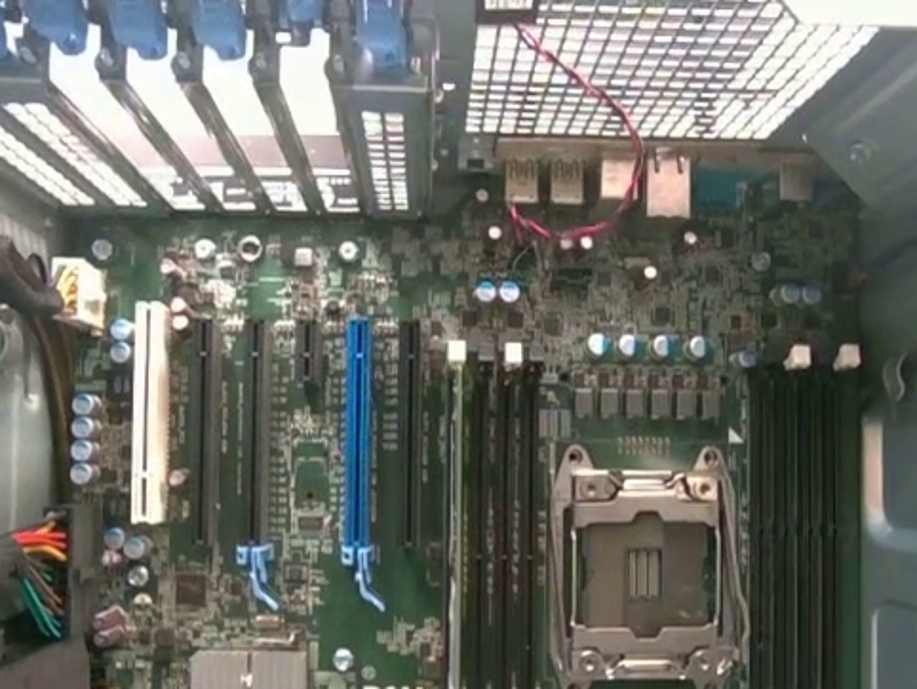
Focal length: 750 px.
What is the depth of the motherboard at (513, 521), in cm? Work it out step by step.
Actual size ≈ 30.4 cm
Edges: (105, 523), (855, 521)
Apparent size = √((855 - 105)² + (523 - 521)²) = 750 px
Distance from the camera = focal length × actual size / apparent size = 750 × 30.4 / 750 = 30.4 cm
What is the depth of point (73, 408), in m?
0.30
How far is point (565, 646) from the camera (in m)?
0.30
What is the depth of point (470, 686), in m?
0.30
